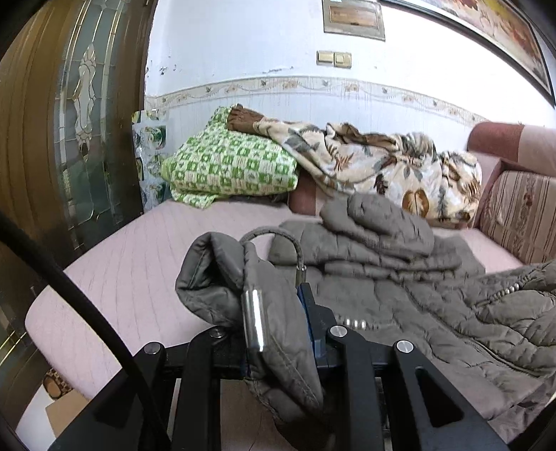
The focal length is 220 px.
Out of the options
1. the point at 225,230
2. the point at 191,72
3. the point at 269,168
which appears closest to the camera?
the point at 225,230

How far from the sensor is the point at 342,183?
71.3 centimetres

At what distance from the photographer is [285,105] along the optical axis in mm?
945

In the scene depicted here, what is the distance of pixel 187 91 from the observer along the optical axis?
38.25 inches

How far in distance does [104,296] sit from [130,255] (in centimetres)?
16.3

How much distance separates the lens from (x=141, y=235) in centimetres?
55.4

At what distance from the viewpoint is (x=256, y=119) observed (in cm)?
84.5

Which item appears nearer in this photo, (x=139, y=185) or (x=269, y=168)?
(x=269, y=168)

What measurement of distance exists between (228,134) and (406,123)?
0.849 meters

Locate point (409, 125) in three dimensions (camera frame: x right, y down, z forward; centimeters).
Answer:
(65.8, -51.0, 87.3)

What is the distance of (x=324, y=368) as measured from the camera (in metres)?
0.053

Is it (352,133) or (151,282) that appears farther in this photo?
(352,133)

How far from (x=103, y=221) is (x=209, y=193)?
1.948ft

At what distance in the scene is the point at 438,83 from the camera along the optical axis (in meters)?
0.746

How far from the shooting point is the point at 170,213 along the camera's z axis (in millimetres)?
710

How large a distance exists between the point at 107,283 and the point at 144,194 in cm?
76.7

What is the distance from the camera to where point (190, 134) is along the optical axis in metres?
1.053

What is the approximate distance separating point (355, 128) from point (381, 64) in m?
0.453

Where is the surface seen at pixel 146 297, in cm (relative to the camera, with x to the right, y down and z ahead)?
(-23.0, 12.4, 31.6)

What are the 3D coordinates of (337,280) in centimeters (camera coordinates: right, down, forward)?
(10.0, 9.2, 34.9)

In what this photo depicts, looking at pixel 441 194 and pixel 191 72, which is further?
pixel 191 72

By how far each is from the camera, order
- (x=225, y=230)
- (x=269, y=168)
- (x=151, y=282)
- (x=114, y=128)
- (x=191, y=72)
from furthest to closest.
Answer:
1. (x=191, y=72)
2. (x=114, y=128)
3. (x=269, y=168)
4. (x=225, y=230)
5. (x=151, y=282)

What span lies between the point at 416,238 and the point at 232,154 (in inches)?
24.06
